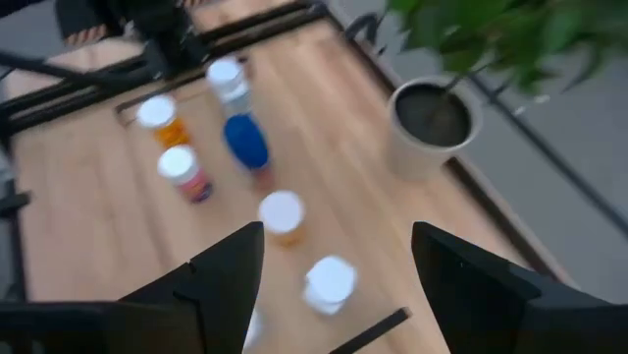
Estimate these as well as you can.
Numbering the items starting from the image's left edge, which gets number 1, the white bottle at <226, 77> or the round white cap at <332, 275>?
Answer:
the white bottle
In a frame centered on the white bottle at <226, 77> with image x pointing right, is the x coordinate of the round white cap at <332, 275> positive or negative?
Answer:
positive
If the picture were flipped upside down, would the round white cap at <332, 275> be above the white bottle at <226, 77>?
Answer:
yes
